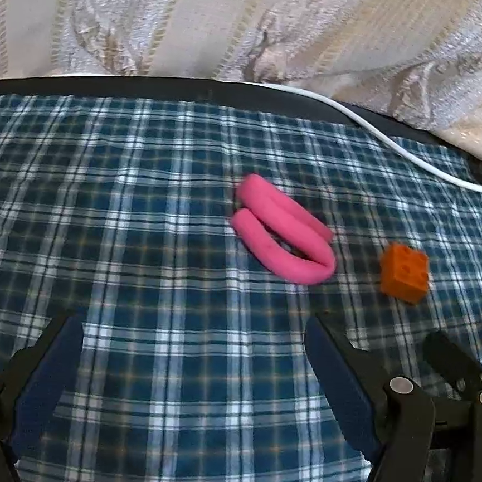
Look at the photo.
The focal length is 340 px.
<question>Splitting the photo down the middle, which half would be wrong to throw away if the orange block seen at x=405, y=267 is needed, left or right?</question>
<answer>right</answer>
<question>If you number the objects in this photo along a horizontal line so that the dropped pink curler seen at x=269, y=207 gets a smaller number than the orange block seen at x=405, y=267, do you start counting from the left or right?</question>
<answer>left</answer>
